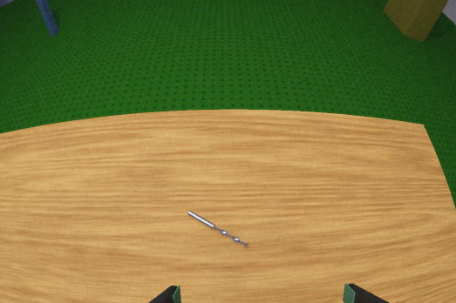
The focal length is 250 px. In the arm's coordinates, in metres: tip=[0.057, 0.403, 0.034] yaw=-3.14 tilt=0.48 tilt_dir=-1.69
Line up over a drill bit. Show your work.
Drill bit: pixel (214, 227)
Going straight down, the gripper lands at: (246, 297)
Error right in the image ≈ -0.036 m
Error up in the image ≈ 0.076 m
Image right, in the arm's axes = (cos(yaw), sin(yaw)) = (cos(-3.14), sin(-3.14)) = (-1.000, -0.002)
Image up, in the arm's axes = (-sin(yaw), cos(yaw)) = (0.002, -1.000)
Move = error right × image right + error up × image up = -0.036 × (-1.000, -0.002) + 0.076 × (0.002, -1.000) = (0.036, -0.076) m
Goal = tip + move = (0.057, 0.403) + (0.036, -0.076) = (0.093, 0.327) m
Distance to move = √(0.036² + (-0.076)²) = 0.084 m
Lined up before the move (within 0.02 m)? 0.084 ≥ 0.02, so no
